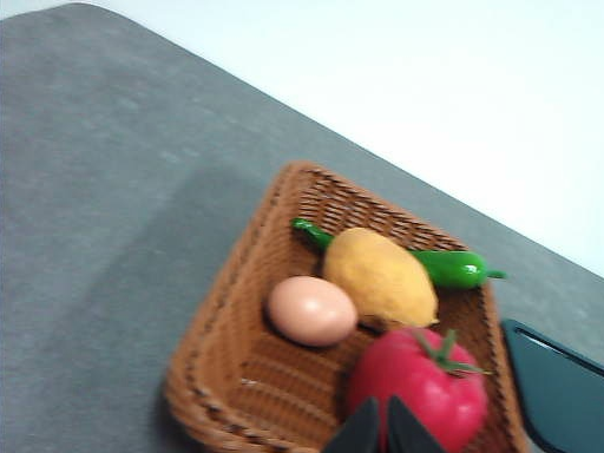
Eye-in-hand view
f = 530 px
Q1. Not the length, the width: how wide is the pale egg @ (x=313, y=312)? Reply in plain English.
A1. Around 60 mm, I'd say.

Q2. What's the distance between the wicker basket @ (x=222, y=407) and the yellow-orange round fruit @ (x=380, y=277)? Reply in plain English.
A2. 172 mm or so.

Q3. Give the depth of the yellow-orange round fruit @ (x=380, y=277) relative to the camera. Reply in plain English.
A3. It's 368 mm away.

